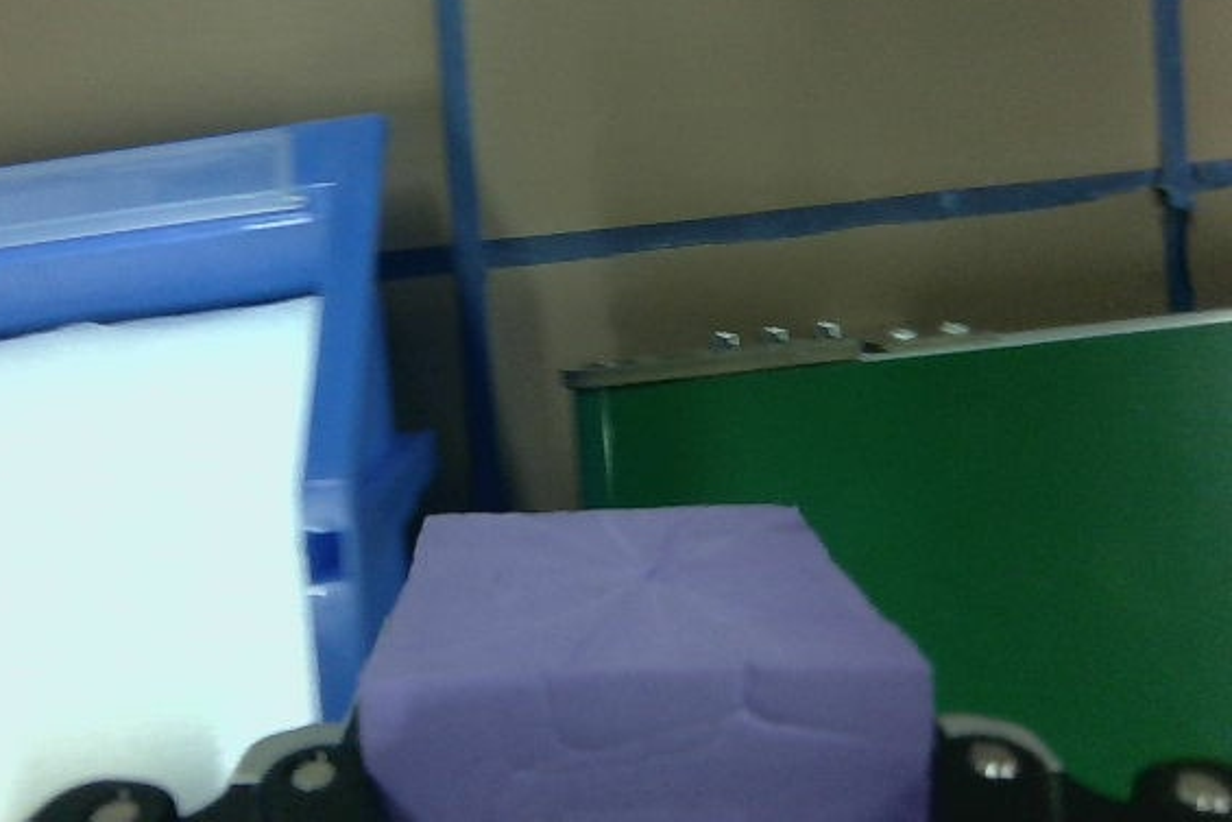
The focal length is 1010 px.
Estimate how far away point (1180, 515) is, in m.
0.275
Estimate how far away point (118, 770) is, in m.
0.321
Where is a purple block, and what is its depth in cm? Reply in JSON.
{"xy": [803, 707], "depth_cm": 11.3}
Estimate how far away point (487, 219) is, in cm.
34.8
